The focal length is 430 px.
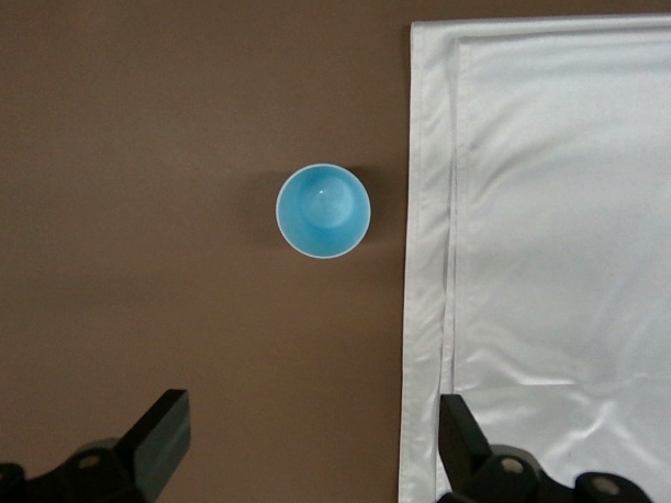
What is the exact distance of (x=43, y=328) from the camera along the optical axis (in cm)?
45.8

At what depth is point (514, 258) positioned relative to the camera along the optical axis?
0.43m

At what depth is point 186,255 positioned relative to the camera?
1.439 ft

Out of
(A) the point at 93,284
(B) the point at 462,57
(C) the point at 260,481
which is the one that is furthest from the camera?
(C) the point at 260,481

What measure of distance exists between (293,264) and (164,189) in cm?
14.9

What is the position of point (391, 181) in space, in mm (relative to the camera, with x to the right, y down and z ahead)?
(55, -69, 419)

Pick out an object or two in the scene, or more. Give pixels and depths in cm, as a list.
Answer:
- cloth (558, 260): 43.0 cm

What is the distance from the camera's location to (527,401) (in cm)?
46.2

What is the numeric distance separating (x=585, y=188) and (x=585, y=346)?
16.9 cm

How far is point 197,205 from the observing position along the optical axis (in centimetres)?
42.8

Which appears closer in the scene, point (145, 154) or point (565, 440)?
point (145, 154)

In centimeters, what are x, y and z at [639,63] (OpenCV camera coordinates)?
(28.1, -17.4, 38.6)

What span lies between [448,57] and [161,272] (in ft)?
1.16

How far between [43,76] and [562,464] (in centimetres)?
67.9

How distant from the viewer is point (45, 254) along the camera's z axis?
0.44m

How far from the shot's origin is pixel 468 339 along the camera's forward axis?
448 mm

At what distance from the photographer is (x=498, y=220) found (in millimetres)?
422

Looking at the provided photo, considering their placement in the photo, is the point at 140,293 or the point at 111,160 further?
the point at 140,293
